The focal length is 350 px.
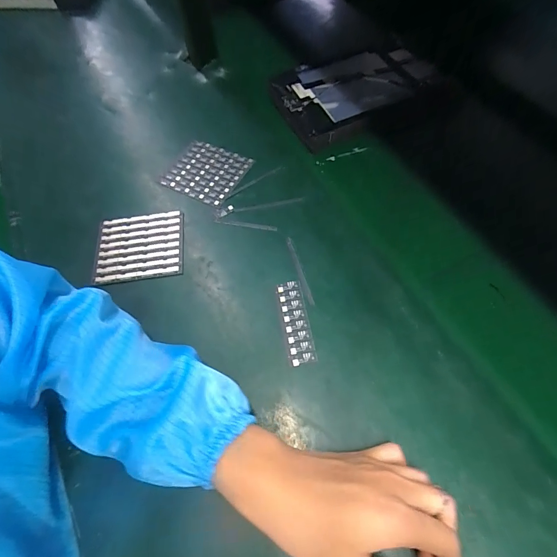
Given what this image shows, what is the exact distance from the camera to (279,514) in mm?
237

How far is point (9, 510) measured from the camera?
0.265 meters

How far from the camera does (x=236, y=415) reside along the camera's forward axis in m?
0.280

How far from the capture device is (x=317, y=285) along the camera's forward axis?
1.356ft

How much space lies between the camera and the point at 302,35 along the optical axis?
0.832 meters

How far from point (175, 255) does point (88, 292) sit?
0.434 ft

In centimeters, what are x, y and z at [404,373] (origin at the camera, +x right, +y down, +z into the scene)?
(12.6, 9.5, 35.1)

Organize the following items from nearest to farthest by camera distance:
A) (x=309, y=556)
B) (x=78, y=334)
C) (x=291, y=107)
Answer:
(x=309, y=556) < (x=78, y=334) < (x=291, y=107)

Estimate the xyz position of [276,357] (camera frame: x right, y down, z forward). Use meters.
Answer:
(-0.002, 0.082, 0.360)

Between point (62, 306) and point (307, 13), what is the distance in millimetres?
796

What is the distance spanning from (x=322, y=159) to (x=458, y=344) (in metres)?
0.295

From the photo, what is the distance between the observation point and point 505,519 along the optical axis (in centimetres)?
28.4

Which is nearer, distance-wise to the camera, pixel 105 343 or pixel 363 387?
pixel 105 343

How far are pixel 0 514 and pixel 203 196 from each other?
1.217 ft

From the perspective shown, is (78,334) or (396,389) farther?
(396,389)

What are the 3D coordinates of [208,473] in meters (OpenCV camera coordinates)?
(-0.051, 0.141, 0.253)

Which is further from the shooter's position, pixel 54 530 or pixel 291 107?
pixel 291 107

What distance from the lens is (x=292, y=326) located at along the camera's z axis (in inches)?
14.75

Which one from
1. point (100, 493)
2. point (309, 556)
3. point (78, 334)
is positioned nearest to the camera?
point (309, 556)

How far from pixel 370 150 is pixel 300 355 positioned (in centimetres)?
32.0

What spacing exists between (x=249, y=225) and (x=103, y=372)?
9.62 inches

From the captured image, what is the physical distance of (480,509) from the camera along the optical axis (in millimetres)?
288

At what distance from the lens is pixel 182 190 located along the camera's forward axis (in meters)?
0.476
